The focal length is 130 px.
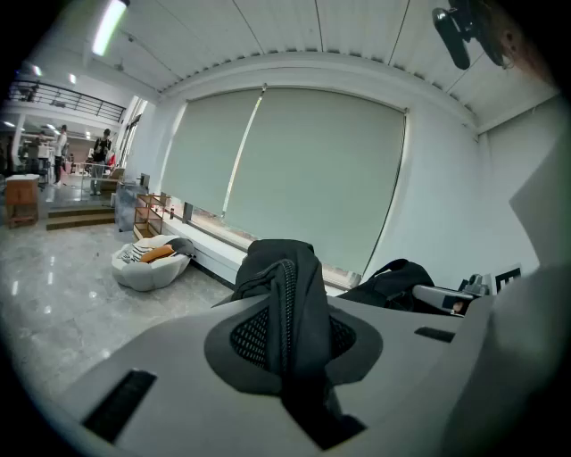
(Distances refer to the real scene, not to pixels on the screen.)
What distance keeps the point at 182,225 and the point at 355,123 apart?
102.51 inches

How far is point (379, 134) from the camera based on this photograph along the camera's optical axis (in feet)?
3.433

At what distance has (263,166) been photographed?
4.514 ft

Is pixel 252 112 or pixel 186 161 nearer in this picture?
pixel 252 112

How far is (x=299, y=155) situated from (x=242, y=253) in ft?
4.217

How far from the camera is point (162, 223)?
1639 mm

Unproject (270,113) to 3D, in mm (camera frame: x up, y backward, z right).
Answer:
(1327, -1288, -187)

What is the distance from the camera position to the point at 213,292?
127.5 cm

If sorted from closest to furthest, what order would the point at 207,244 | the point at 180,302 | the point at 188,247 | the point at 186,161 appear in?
the point at 180,302
the point at 188,247
the point at 207,244
the point at 186,161

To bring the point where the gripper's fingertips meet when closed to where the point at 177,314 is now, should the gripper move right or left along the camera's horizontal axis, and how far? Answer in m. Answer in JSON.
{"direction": "left", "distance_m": 0.940}

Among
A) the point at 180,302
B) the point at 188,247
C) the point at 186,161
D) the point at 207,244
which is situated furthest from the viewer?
the point at 186,161

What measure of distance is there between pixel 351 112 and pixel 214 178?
1765 mm

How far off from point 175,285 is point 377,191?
2.272 m

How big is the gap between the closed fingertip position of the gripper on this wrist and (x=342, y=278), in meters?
1.558

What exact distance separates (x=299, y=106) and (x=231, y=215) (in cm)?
148.9

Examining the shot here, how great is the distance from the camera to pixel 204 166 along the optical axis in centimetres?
157.1

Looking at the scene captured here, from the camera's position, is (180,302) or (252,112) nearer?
(180,302)

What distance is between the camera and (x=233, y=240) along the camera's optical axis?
1742mm

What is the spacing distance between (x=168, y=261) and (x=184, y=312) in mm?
481

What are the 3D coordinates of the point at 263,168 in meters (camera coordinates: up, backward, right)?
(0.643, -1.377, -0.251)

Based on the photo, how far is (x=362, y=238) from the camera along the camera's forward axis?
1.212 meters

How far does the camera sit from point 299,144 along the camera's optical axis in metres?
1.258

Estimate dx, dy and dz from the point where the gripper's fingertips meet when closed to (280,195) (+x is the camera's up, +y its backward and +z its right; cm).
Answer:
(38.0, -125.5, -7.2)

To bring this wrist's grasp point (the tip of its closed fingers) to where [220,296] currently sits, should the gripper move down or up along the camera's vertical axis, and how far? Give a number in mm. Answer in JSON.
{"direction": "down", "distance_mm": 687}

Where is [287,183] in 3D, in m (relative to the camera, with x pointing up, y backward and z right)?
(0.450, -1.333, 0.009)

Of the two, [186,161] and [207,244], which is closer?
[207,244]

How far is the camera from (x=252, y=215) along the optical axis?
57.72 inches
